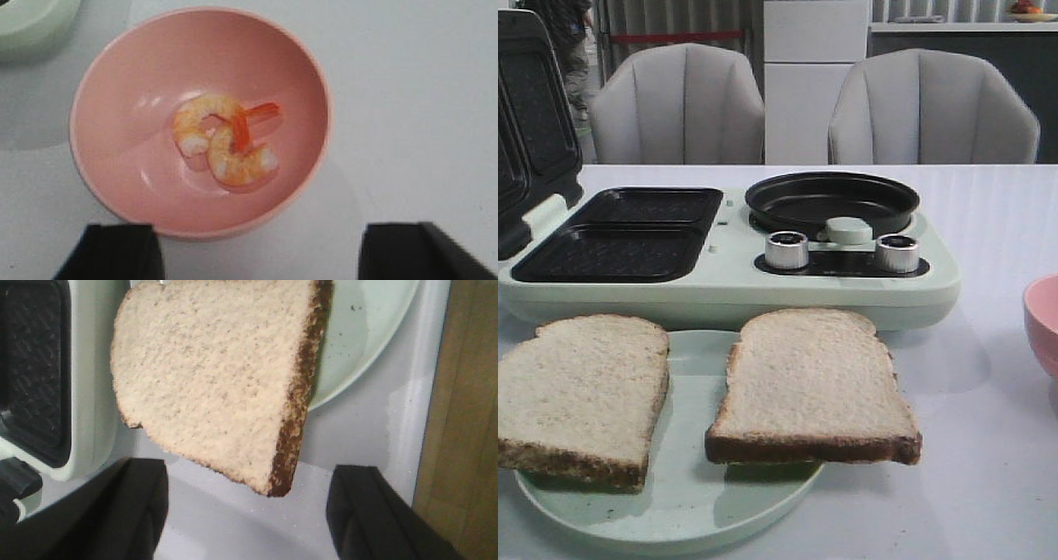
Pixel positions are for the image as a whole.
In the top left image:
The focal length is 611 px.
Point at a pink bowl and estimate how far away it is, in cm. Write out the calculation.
Location: (125, 145)
Edges: (84, 79), (316, 165)
Span in pixels = √((316 − 84)² + (165 − 79)²) = 247 px
True span ≈ 13.4 cm
Distance from the camera = focal length × true span / span in pixels = 611 × 13.4 / 247 = 33.1 cm
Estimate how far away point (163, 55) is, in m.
0.361
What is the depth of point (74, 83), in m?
0.396
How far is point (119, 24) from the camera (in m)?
0.419
